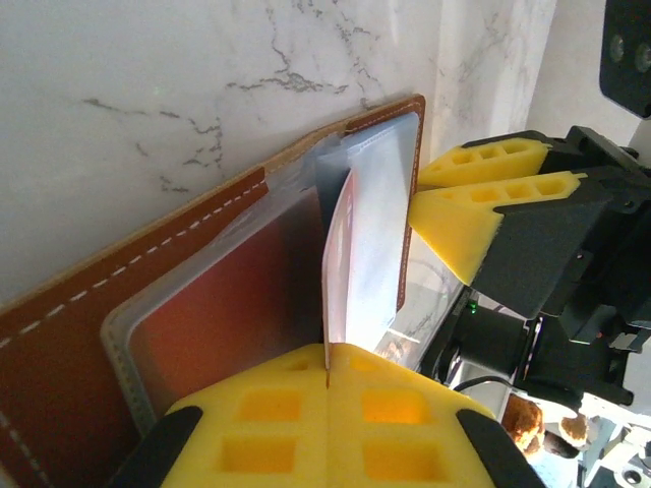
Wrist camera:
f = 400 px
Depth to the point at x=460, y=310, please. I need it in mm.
403 mm or so.

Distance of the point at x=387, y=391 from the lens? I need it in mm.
Depth: 70 mm.

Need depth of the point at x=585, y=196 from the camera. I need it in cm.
Depth: 13.9 cm.

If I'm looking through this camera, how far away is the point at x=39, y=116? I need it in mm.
Estimated at 51 mm.

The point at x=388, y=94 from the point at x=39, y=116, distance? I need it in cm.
Around 11.1 cm, point to point.

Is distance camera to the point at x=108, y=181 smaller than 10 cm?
Yes.

